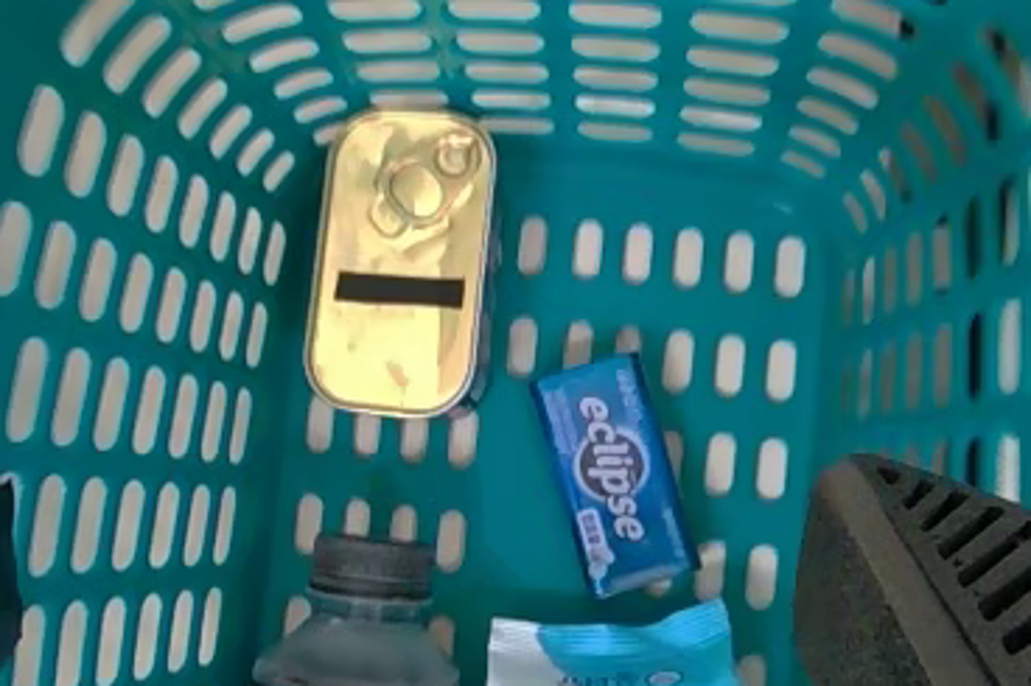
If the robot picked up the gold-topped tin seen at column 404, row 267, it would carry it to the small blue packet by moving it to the right in the frame.
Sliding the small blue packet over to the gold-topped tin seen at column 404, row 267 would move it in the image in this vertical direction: up.
